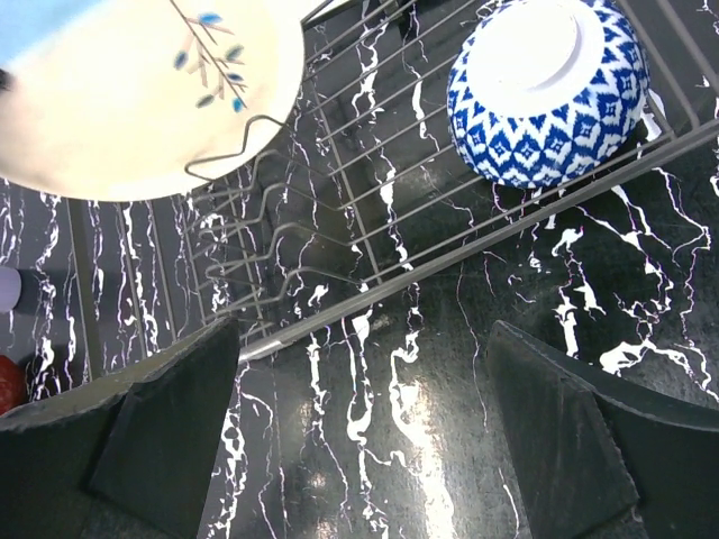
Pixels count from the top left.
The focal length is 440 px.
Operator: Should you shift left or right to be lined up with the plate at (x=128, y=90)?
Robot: left
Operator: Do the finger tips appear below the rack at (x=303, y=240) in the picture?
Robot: yes
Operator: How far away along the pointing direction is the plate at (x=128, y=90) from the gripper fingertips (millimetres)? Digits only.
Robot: 165
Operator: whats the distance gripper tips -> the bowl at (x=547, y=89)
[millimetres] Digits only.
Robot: 154
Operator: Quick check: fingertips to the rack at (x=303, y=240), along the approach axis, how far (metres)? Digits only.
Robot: 0.183
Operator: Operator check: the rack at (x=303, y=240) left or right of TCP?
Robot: left
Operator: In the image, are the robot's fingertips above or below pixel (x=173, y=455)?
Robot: above
